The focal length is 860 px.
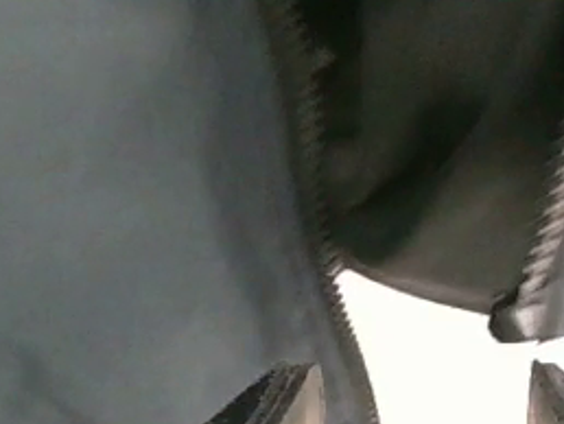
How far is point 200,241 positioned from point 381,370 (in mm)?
125

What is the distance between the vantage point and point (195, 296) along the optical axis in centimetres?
22.7

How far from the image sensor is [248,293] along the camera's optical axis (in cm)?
23.5

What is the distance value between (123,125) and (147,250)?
32 mm

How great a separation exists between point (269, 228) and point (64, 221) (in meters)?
0.05

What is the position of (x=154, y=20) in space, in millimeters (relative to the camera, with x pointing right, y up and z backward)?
(-27, 41, -195)

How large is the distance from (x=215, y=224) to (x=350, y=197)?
3.5cm

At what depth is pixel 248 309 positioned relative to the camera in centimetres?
23.7

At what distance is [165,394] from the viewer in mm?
230

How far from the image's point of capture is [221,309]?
23.2cm

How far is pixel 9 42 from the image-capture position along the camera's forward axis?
18.5 cm

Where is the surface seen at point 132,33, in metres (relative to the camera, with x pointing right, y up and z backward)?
(-0.031, 0.038, -0.194)

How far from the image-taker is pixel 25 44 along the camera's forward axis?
7.33 inches

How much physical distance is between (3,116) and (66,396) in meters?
0.07

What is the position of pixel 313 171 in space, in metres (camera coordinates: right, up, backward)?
(0.008, 0.010, -0.216)

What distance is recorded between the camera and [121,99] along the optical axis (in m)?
0.20

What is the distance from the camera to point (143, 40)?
19.5 centimetres
